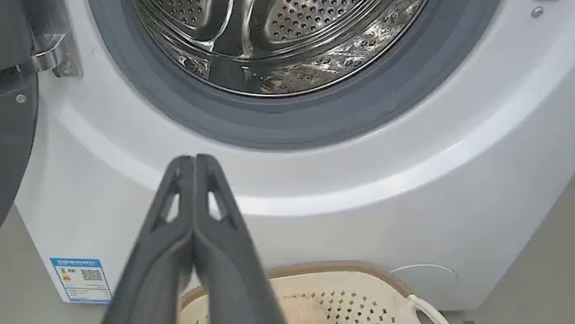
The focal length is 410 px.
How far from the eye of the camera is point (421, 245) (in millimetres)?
522

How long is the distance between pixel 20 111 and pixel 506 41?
41.3 cm

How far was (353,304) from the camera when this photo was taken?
22.07 inches

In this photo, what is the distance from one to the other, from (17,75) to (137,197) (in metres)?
0.188

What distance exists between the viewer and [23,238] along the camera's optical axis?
0.661 metres

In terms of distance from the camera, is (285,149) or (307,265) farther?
(307,265)

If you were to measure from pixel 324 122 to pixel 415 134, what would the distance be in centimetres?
9.1

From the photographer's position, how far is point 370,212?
47.4 centimetres

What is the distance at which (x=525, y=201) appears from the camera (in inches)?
19.01

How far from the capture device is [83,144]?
37.5 cm

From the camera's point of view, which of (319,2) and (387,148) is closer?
(387,148)

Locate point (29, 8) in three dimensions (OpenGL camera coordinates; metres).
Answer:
(-0.211, 0.126, -0.292)

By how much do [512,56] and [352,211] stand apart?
0.210 meters

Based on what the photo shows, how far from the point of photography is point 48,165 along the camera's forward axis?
0.387m

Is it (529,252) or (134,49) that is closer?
(134,49)

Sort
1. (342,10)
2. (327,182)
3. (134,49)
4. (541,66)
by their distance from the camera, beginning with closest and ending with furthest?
1. (134,49)
2. (541,66)
3. (327,182)
4. (342,10)

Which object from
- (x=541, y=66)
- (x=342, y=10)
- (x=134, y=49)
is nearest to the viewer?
(x=134, y=49)

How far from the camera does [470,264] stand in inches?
21.86

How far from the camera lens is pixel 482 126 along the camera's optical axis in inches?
16.84

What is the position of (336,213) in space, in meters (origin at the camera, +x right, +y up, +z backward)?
(0.051, -0.057, -0.470)

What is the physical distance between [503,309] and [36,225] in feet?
2.240

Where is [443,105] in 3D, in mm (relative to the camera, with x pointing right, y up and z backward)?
(145, 54, -414)

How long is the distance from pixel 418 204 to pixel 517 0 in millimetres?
218
